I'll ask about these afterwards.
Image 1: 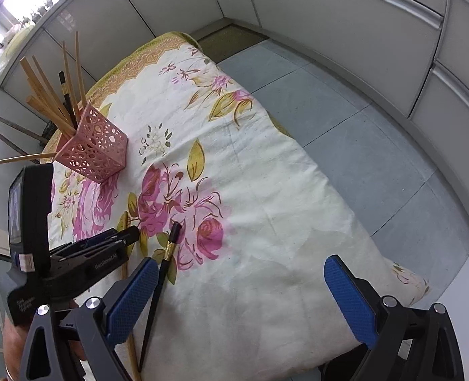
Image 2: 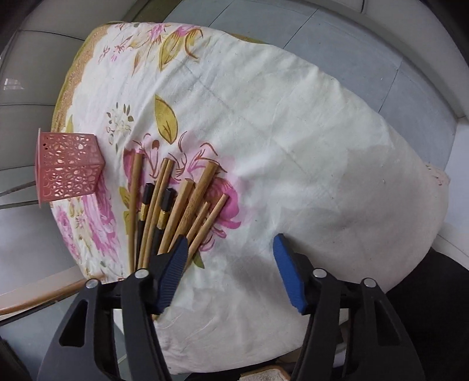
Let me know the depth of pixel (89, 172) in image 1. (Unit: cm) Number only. 26.3
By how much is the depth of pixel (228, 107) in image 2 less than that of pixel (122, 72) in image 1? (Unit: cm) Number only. 32.3
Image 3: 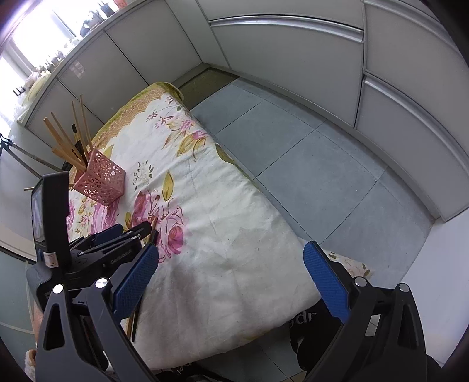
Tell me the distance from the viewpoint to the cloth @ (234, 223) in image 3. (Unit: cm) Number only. 21.2
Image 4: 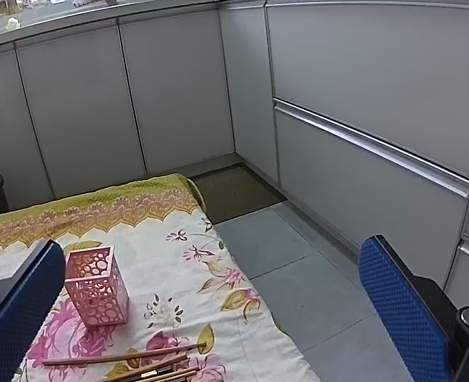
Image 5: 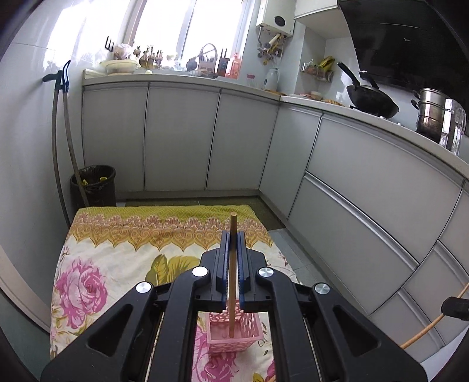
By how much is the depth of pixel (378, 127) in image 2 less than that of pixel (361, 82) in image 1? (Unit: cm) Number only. 40.1
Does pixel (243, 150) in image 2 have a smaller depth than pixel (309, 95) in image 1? Yes.
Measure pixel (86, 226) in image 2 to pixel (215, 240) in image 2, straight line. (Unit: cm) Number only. 29.4
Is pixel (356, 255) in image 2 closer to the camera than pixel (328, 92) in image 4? Yes.
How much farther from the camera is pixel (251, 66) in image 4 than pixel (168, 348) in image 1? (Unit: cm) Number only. 104.3
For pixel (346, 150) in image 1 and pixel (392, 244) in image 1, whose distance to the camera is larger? pixel (346, 150) in image 1
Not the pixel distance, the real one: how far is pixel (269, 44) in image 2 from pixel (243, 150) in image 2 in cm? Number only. 8.9
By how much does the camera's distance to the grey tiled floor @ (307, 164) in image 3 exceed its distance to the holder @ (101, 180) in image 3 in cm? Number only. 27.3
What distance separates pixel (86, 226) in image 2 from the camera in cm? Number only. 26.2
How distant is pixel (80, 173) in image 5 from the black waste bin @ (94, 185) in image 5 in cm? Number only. 23.2
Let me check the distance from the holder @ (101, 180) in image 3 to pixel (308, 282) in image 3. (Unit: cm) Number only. 36.8
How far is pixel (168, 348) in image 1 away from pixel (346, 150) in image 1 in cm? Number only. 57.9
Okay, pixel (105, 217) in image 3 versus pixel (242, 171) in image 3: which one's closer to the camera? pixel (242, 171) in image 3
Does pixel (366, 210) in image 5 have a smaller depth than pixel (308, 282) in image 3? No.
